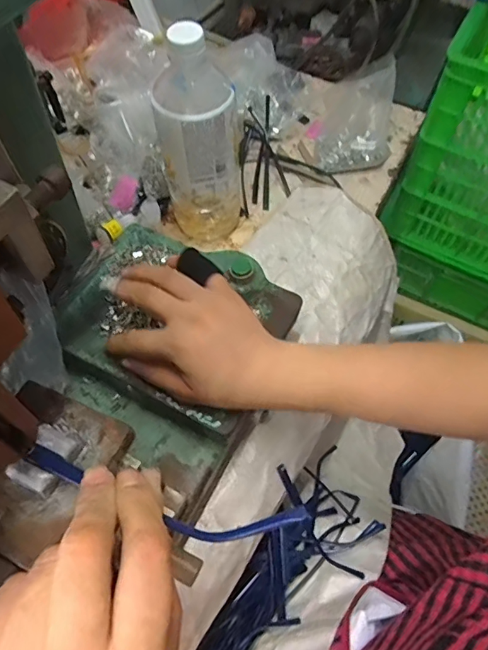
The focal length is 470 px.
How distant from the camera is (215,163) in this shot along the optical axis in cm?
45.3

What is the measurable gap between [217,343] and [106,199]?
0.303 meters

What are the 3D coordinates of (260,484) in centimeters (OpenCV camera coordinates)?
(1.5, 14.4, 42.1)

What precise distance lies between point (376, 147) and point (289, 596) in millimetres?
542

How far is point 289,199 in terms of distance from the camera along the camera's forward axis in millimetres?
587

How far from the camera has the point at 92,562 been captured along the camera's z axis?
16.6 cm

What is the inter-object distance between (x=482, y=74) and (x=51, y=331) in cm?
79.0

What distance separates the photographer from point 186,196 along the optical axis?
19.16 inches

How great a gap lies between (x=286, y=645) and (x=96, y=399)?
0.273m

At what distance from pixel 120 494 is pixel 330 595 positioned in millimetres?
339

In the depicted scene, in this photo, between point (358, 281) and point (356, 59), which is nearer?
point (358, 281)

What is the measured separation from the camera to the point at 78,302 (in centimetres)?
41.8

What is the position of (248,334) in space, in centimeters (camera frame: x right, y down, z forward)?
(0.4, 0.7, 35.6)

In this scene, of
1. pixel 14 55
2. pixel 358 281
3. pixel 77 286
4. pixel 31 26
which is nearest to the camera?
pixel 14 55

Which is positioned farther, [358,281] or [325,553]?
[358,281]

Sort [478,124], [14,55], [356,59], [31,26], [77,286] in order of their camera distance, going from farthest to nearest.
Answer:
[356,59], [478,124], [31,26], [77,286], [14,55]

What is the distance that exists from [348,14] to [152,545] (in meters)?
1.108

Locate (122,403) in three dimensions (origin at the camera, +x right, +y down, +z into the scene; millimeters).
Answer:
(-104, 67, 400)

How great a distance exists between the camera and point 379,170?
634 millimetres

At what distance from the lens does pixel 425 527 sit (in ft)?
1.674

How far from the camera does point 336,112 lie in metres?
0.622

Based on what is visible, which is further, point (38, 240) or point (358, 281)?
point (358, 281)

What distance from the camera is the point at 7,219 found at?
6.55 inches
